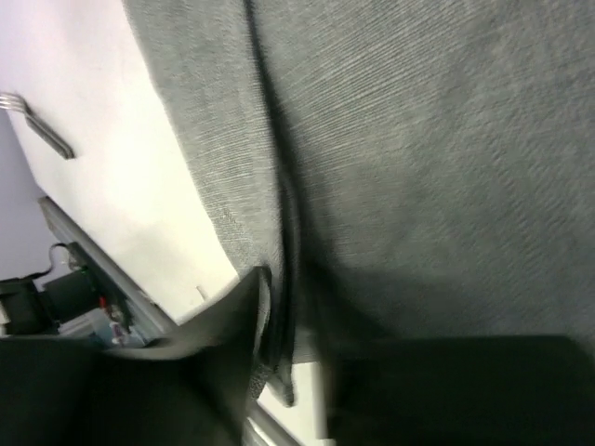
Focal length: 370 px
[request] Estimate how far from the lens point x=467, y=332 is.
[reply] roughly 10.4 centimeters
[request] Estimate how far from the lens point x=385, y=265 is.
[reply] roughly 11.8 centimeters
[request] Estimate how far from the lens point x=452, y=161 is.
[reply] roughly 8.9 centimeters
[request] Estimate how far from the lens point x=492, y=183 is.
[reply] roughly 8.5 centimeters
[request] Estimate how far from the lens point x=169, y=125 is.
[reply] roughly 19.3 centimeters
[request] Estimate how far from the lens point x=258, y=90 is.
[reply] roughly 12.3 centimeters
